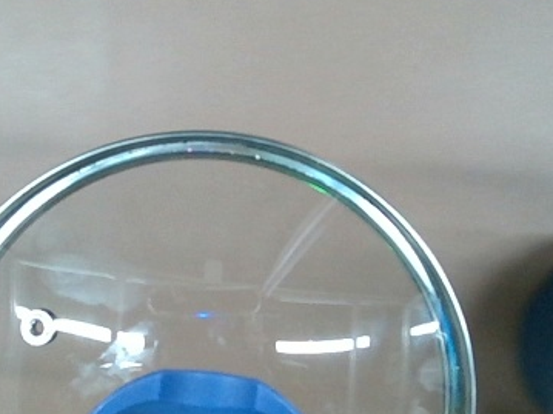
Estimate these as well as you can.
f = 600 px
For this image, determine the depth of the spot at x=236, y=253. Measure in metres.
0.427 m.
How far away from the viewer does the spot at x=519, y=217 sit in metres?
0.446 m.
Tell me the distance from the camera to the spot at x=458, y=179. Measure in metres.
0.443 m.
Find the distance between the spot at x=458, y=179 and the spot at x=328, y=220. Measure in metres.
0.099 m.
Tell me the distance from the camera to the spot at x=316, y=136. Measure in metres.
0.440 m.
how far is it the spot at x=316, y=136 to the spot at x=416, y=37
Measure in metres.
0.095 m.
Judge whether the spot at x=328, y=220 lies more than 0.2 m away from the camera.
Yep.
